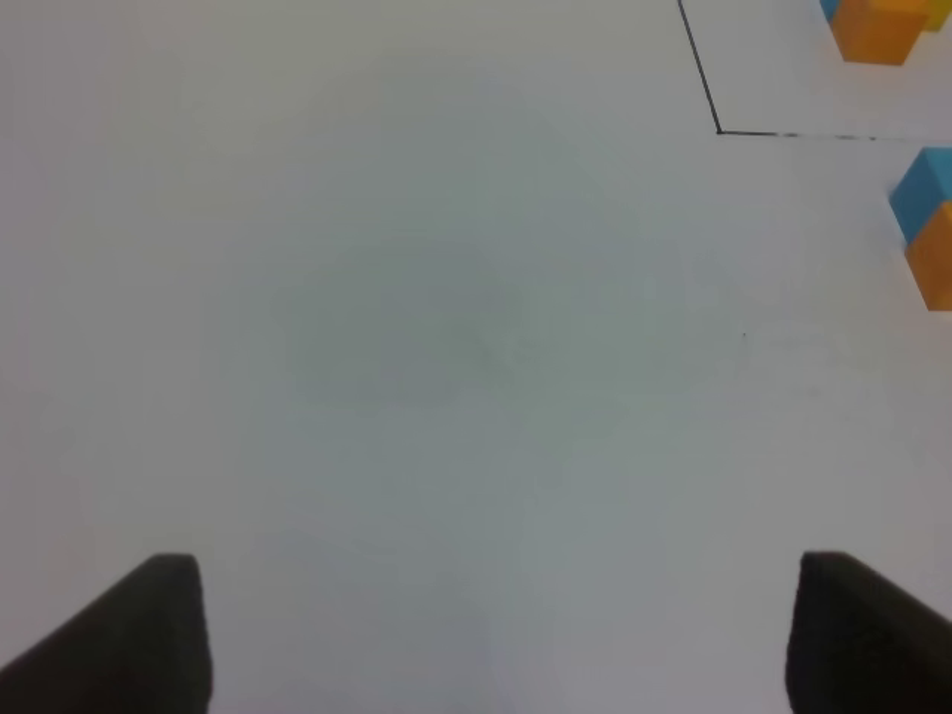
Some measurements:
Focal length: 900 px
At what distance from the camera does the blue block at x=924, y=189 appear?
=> ~47.3 cm
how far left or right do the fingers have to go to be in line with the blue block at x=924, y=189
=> Right: 22.7 cm
